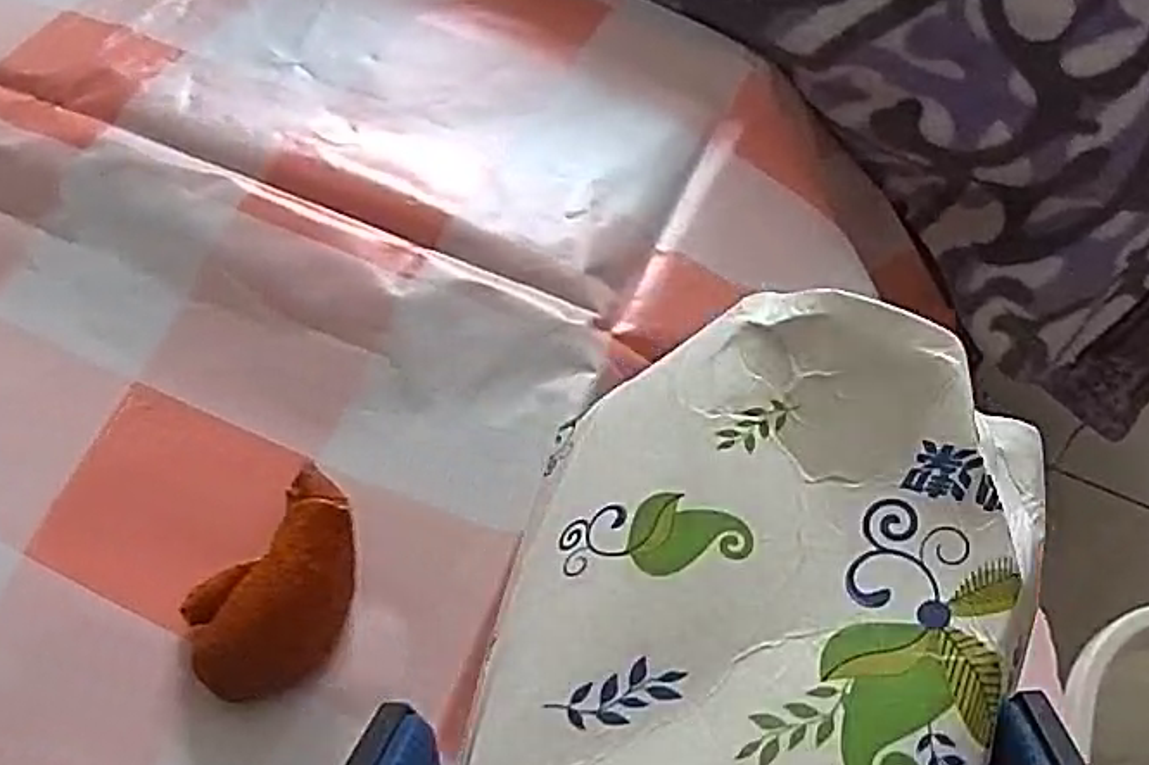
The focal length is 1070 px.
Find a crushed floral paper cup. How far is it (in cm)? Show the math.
Position in the image: (768, 605)
Endpoints: (520, 556), (997, 709)
Apparent span = sqrt((997 - 520)^2 + (709 - 556)^2) = 501 px
Real span ≈ 5.7 cm
Depth = focal length * real span / apparent span = 1070 * 5.7 / 501 = 12.2 cm
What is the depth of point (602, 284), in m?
0.293
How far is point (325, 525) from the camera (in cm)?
21.9
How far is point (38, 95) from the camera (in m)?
0.270
